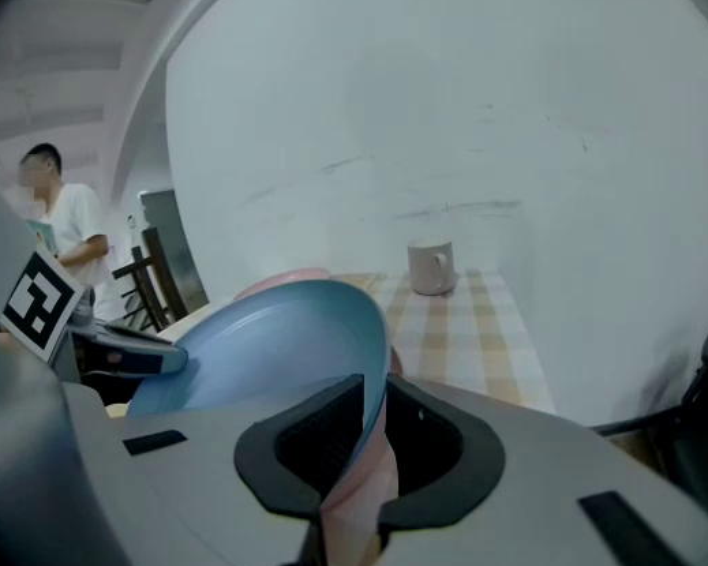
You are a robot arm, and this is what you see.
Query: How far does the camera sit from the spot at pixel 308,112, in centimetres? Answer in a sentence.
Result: The spot at pixel 308,112 lies at roughly 44.1 cm from the camera.
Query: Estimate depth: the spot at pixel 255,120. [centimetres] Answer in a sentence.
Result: The camera is separated from the spot at pixel 255,120 by 51.4 cm.
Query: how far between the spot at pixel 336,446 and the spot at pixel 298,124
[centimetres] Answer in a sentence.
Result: The Euclidean distance from the spot at pixel 336,446 to the spot at pixel 298,124 measures 64.9 cm.
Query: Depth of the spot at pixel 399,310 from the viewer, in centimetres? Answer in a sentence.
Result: The scene depth at the spot at pixel 399,310 is 33.9 cm.
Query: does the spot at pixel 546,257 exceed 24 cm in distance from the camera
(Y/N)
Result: Y
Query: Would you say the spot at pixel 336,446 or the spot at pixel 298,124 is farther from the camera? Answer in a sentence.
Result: Between the spot at pixel 336,446 and the spot at pixel 298,124, the greater distance from the camera belongs to the spot at pixel 298,124.
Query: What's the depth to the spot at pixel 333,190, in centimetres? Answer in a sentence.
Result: The z-distance from the camera to the spot at pixel 333,190 is 50.1 cm.
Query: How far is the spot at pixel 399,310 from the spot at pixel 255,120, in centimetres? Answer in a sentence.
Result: The 3D distance between the spot at pixel 399,310 and the spot at pixel 255,120 comes to 69.7 cm.
